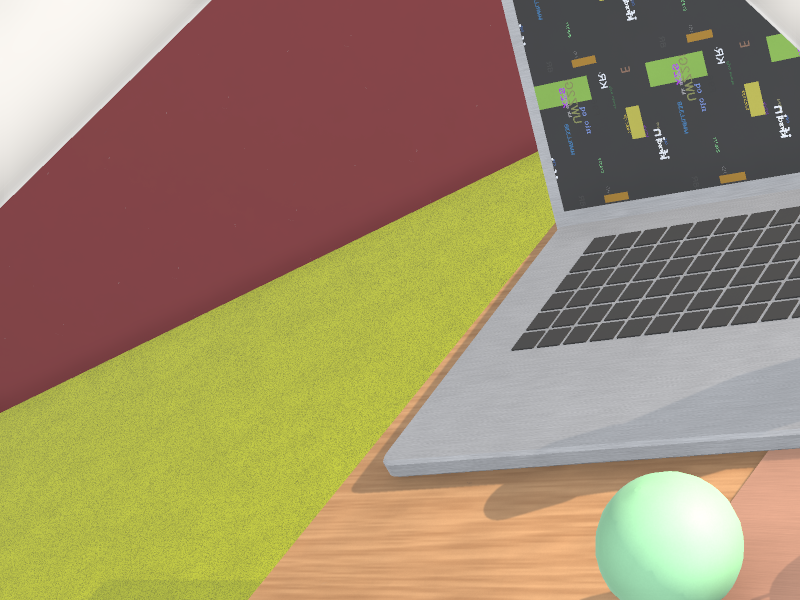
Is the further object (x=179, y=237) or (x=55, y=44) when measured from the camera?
(x=179, y=237)

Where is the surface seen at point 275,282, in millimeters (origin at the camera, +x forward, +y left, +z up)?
(3924, 216, 30)

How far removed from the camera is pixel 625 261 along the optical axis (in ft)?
4.362

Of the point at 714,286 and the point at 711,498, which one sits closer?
the point at 711,498

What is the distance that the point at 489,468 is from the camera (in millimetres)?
1225

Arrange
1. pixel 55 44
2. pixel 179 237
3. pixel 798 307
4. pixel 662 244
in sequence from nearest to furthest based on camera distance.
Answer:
pixel 55 44
pixel 798 307
pixel 662 244
pixel 179 237

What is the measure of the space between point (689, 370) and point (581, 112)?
0.251 metres

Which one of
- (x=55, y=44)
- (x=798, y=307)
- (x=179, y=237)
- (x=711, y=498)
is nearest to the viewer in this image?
(x=55, y=44)

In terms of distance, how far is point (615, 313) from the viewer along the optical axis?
1.281 meters

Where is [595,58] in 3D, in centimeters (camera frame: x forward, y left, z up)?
(136.7, -11.8, 14.6)

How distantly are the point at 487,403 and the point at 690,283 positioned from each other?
0.433 feet

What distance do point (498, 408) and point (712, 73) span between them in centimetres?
23.8

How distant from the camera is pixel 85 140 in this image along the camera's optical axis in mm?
3820

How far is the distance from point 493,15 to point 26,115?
2988 mm

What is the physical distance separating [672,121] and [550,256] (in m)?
0.115

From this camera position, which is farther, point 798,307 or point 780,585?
point 798,307

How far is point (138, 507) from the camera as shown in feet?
11.281

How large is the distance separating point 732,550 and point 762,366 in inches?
7.03

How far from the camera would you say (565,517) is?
1.155 meters

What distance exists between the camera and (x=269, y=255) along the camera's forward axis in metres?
3.917

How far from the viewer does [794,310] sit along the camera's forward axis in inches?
46.70

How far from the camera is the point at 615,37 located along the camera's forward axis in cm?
135.4

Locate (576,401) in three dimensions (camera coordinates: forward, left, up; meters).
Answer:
(1.220, -0.095, -0.055)
